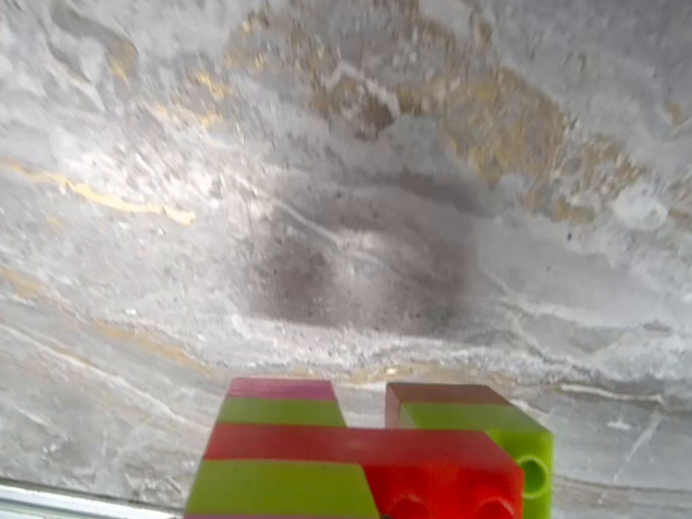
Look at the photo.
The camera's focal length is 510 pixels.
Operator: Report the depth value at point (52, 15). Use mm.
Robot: 133 mm
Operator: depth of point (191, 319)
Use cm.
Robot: 18.5 cm
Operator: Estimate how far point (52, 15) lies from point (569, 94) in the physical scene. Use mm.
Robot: 144 mm
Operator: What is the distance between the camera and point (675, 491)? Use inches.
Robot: 9.0 in
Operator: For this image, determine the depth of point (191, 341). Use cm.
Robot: 19.0 cm
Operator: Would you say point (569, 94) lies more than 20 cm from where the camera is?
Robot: No
